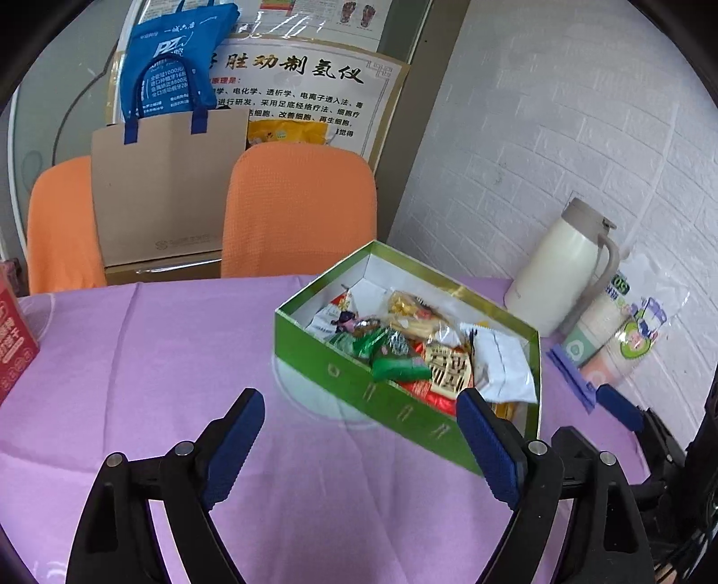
Of the spot at pixel <289, 472> and the spot at pixel <275, 376>, which sits deeper in the scene? Reply in plain English.

As for the spot at pixel <289, 472> and the spot at pixel <275, 376>, the farther away is the spot at pixel <275, 376>.

Is the spot at pixel <264, 87> nearer to the point the photo was taken from than the spot at pixel <429, 383>? Write 1 for yes and 0 for no.

0

Please report the distance between the lens and the spot at pixel <425, 114>. [inches] Reply in plain English.

Relative to the camera, the spot at pixel <425, 114> sits at a depth of 30.2 inches.

Estimate how far the spot at pixel <168, 242> lies from the spot at pixel <275, 376> in the physical scene. [inches] Reply in plain English.

The Euclidean distance from the spot at pixel <275, 376> to the spot at pixel <168, 242> measures 22.0 inches.

